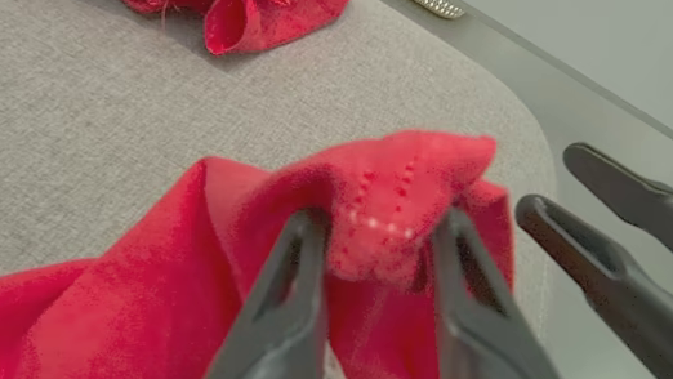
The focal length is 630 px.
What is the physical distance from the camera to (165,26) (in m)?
0.35

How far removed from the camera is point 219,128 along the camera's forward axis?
0.31 meters

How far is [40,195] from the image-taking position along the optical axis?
0.806ft

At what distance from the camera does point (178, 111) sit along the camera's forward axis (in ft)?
1.02
